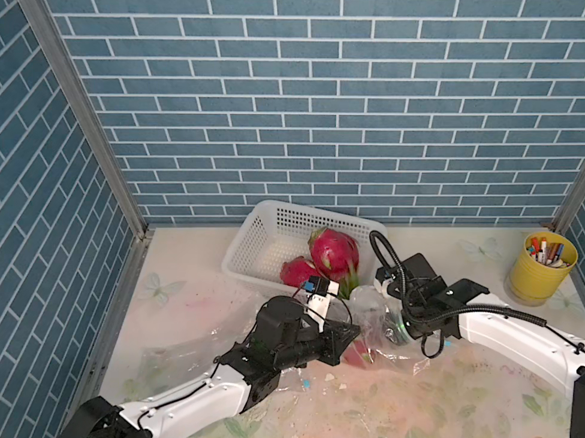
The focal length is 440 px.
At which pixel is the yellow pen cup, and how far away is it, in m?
(543, 259), 1.028 m
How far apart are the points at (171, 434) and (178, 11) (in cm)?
76.1
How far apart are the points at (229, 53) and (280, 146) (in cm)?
23.6
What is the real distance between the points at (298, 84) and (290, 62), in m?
0.048
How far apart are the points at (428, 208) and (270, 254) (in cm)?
45.4
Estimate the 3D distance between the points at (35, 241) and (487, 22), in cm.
95.8
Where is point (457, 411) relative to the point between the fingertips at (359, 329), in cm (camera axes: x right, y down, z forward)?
20.5, 17.9, 8.0
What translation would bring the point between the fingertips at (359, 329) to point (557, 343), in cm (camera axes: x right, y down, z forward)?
21.8, -2.8, -29.7
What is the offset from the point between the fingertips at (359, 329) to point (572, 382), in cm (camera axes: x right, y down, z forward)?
21.3, 0.8, -33.8
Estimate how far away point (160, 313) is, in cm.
105.8
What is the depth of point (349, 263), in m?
0.997
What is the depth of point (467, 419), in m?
0.894
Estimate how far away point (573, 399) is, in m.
0.485
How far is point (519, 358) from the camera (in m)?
0.559
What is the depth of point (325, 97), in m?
0.972
